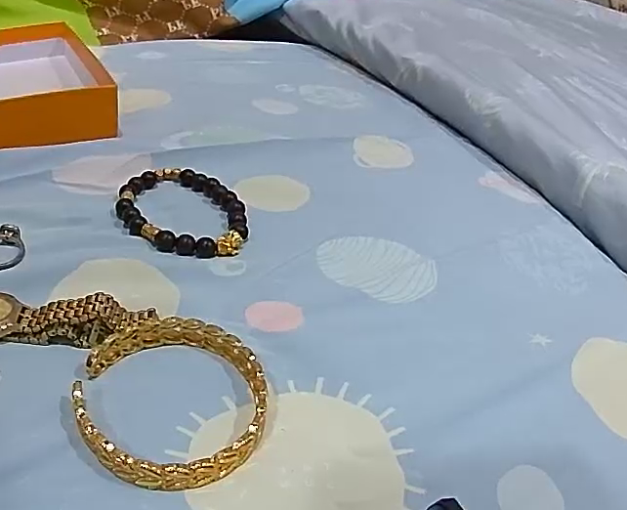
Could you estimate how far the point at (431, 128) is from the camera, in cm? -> 39.5 centimeters
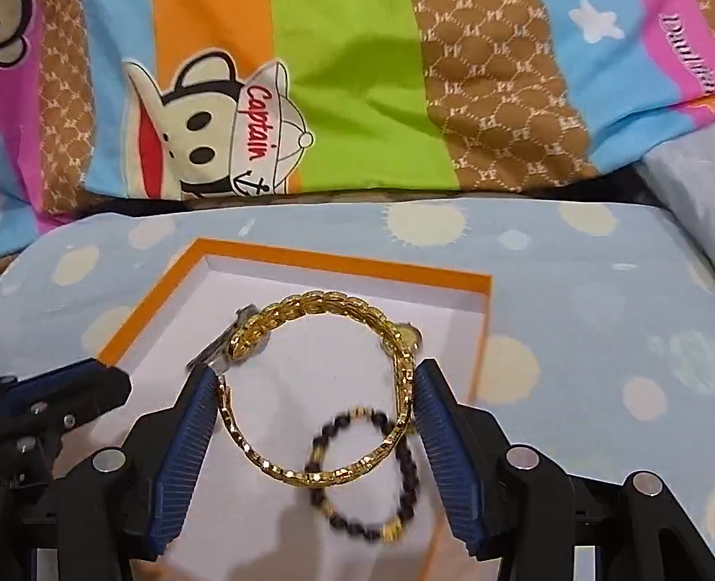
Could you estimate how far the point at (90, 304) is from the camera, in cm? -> 30.9 centimeters
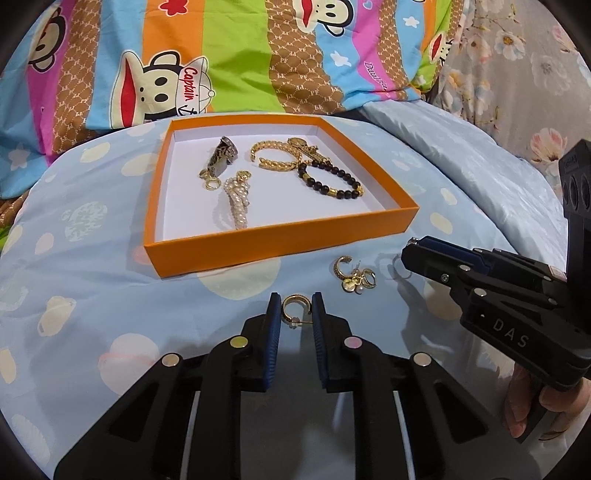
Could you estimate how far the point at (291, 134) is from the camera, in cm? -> 29.2 centimeters
